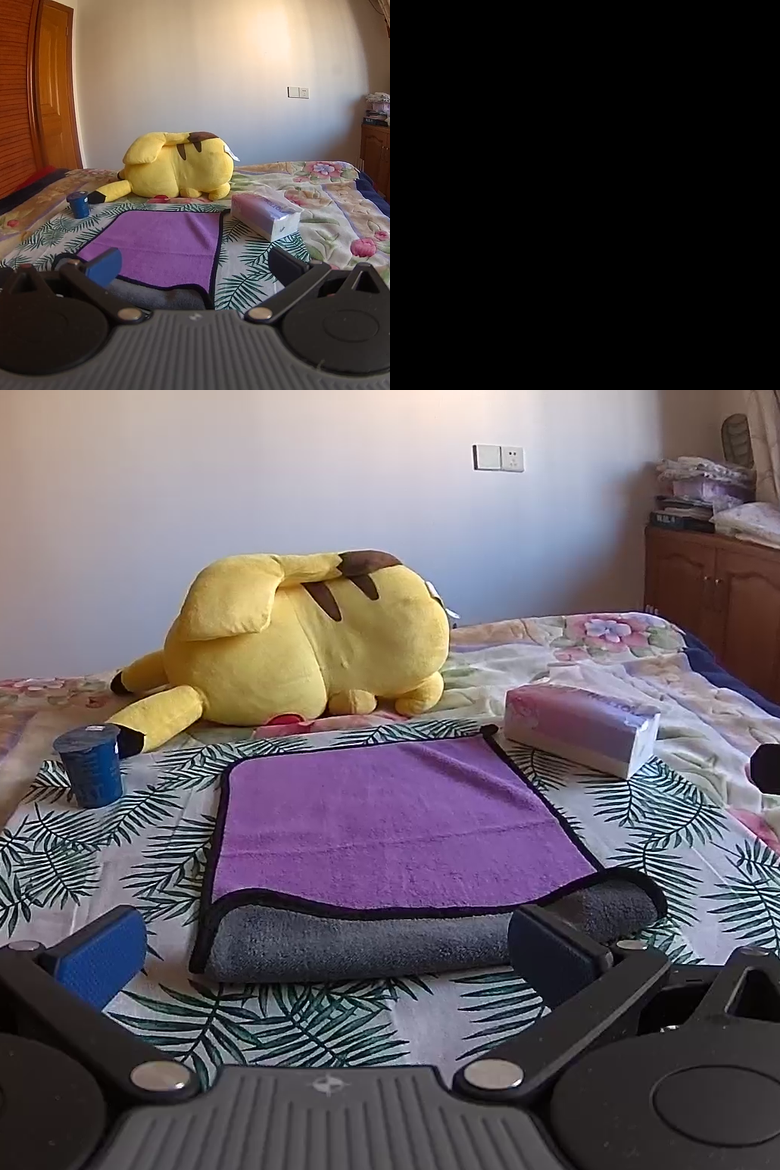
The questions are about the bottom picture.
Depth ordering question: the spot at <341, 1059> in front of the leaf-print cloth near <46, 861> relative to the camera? Yes.
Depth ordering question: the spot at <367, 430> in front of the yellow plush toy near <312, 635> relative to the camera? No.
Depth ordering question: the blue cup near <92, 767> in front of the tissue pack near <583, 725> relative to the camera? Yes.
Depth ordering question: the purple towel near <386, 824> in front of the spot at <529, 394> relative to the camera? Yes.
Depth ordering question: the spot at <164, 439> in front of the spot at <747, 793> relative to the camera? No.
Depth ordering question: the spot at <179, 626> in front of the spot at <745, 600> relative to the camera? Yes.
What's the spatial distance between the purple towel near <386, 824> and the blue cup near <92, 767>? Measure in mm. Best guess: 274 mm.
